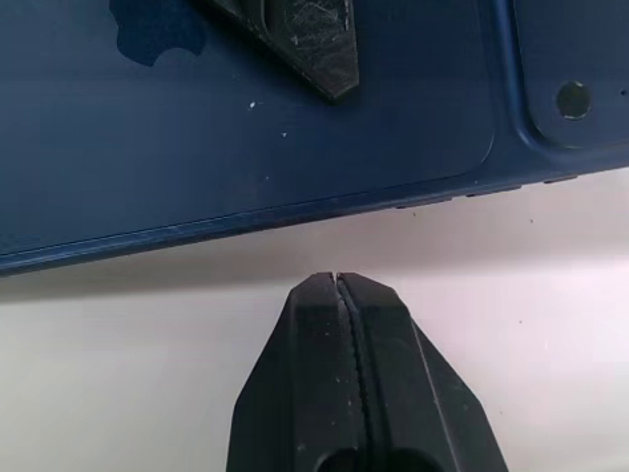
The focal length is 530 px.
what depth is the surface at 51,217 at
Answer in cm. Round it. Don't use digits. nine centimetres
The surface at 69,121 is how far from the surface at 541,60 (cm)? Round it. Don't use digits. nine centimetres
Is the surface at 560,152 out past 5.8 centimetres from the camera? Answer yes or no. yes
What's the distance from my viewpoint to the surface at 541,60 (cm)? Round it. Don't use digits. ten centimetres
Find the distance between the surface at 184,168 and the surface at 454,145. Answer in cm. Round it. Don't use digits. five centimetres
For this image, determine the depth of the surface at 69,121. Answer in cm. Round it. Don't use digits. nine centimetres
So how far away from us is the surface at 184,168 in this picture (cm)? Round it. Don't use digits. nine centimetres
